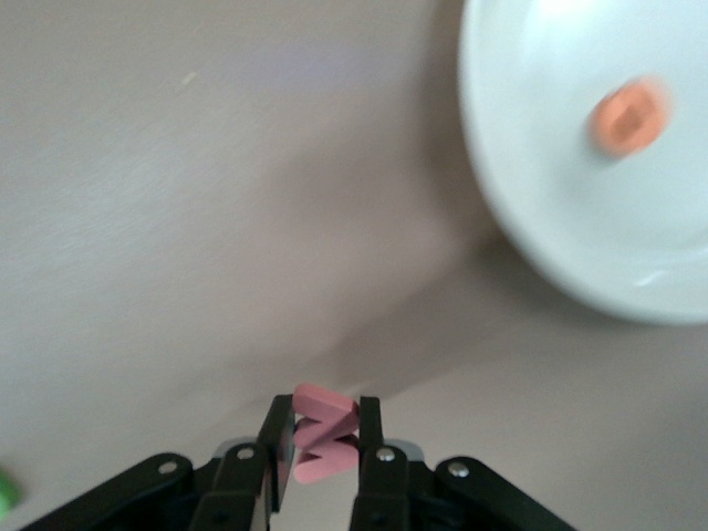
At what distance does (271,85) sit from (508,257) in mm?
120

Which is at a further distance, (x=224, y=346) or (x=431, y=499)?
(x=224, y=346)

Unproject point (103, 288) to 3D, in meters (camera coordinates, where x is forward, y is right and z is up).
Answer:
(0.178, -0.106, -0.009)

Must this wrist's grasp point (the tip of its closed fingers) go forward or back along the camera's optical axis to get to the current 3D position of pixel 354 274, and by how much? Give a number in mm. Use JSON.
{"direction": "forward", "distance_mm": 20}

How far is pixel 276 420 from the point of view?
0.138 meters

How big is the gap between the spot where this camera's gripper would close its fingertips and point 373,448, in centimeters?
4.7

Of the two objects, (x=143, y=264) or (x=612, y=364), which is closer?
(x=143, y=264)

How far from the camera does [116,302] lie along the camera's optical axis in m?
0.180

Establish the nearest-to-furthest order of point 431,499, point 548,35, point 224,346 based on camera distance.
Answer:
point 431,499
point 548,35
point 224,346

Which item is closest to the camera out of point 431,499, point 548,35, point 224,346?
point 431,499

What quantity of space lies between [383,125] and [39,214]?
14.3 centimetres

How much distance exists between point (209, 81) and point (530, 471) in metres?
0.230

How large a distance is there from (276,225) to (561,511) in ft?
0.667

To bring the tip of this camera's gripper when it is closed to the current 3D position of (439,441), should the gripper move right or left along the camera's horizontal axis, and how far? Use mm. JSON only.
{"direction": "right", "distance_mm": 51}

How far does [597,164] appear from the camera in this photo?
0.568 ft

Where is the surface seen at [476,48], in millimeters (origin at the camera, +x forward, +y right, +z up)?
(146, 41, 75)

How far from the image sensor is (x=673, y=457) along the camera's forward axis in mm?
214

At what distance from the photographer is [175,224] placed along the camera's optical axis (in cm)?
17.4

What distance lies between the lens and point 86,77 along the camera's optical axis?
6.32 inches

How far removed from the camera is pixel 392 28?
163 mm

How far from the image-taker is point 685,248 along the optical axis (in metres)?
0.182

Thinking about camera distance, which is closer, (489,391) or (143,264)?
(143,264)

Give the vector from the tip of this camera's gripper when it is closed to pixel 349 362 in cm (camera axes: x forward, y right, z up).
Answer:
(2.8, 0.7, 1.7)

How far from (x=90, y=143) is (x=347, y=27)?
0.360 feet

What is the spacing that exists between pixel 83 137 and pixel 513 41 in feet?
0.552

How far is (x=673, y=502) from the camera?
0.723 feet

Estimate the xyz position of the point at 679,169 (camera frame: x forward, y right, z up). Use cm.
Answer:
(17.6, 13.5, 4.1)
